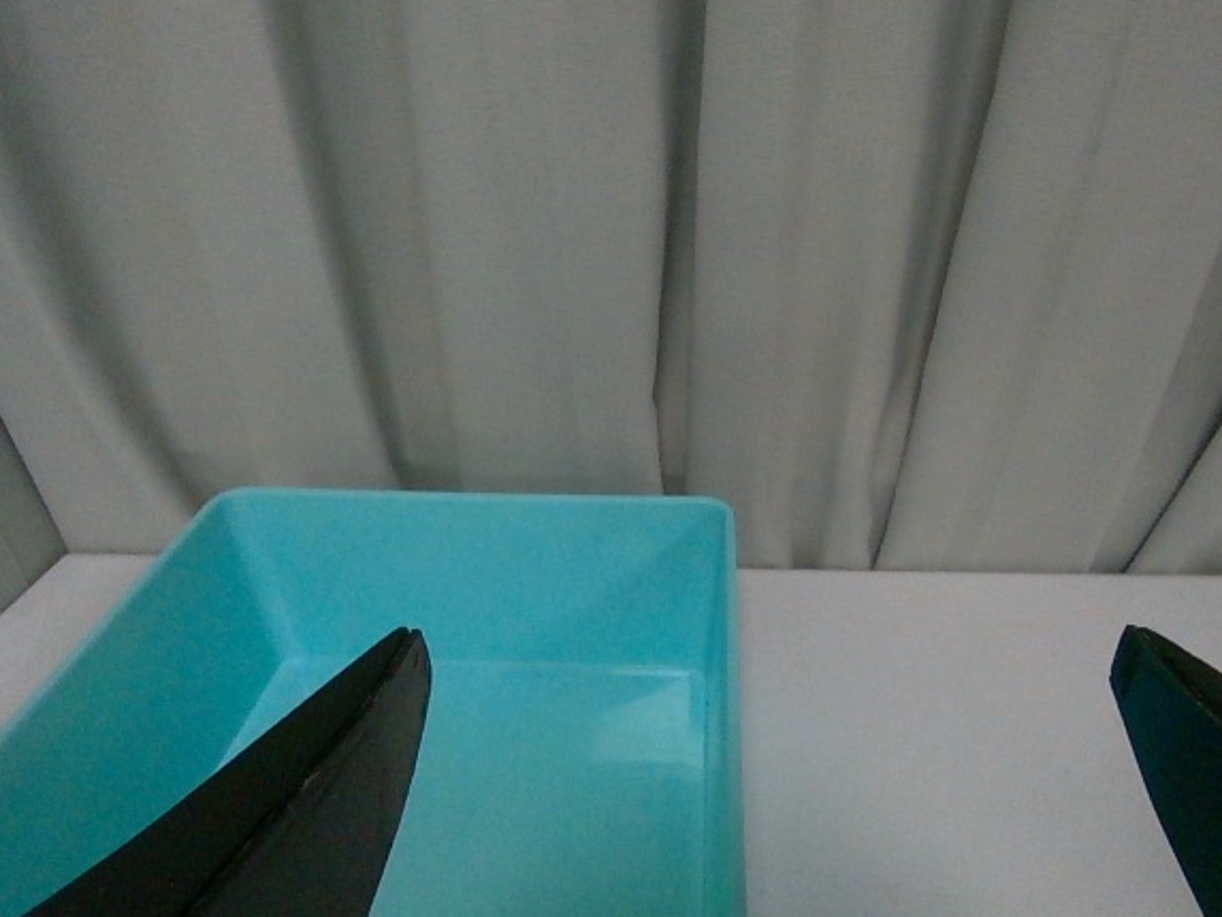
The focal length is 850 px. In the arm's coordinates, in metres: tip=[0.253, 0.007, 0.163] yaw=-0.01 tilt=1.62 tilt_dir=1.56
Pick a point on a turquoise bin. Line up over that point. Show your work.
Turquoise bin: pixel (570, 822)
Where the gripper would land: below the picture
Gap right in the picture ≈ -0.052 m
Gap up in the picture ≈ 0.170 m
Picture right, in the arm's axes = (cos(yaw), sin(yaw)) = (cos(-0.01), sin(-0.01)) = (1.000, -0.010)
Picture up, in the arm's axes = (-sin(yaw), cos(yaw)) = (0.010, 1.000)
Move = gap right × picture right + gap up × picture up = -0.052 × (1.000, -0.010) + 0.170 × (0.010, 1.000) = (-0.050, 0.171) m
Target = tip + move = (0.253, 0.007) + (-0.050, 0.171) = (0.203, 0.178) m
Length of the move = √((-0.050)² + 0.171²) = 0.178 m
Lined up to begin with (within 0.02 m)? 0.178 ≥ 0.02, so no
